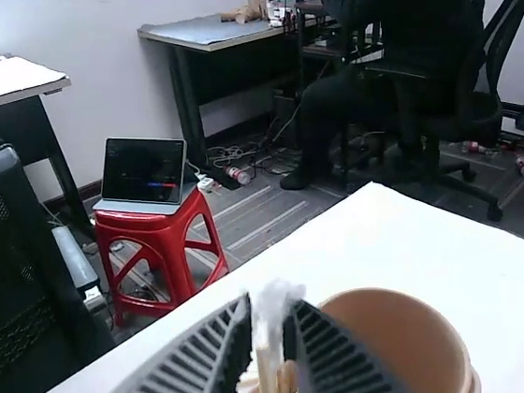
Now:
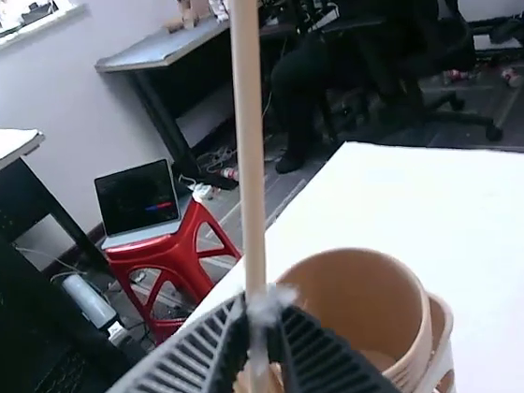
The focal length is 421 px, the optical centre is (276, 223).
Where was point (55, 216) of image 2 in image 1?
[52, 162]
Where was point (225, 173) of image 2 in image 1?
[231, 172]
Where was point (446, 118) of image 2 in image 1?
[455, 185]
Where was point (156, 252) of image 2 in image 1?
[146, 228]
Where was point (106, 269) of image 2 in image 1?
[85, 229]
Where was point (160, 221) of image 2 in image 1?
[158, 199]
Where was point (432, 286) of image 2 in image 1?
hidden
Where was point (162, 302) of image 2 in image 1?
[132, 279]
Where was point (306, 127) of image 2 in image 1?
[321, 152]
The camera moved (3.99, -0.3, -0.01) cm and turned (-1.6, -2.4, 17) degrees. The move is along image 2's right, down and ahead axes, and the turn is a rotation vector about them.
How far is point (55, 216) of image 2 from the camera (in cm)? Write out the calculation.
Match in image 1: (52, 162)
Lens distortion: small
Corrected for the turn = (52, 162) rotated by (1.6, 2.4, -17) degrees = (64, 216)
Shift in x = 64 - 55 = 9 px, too small to triangulate
Depth by eye ≈ 165.2 cm
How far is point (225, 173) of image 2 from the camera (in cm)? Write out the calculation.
Match in image 1: (231, 172)
Lens distortion: small
Corrected for the turn = (231, 172) rotated by (1.6, 2.4, -17) degrees = (234, 173)
Shift in x = 234 - 225 = 9 px, too small to triangulate
Depth by eye ≈ 214.2 cm
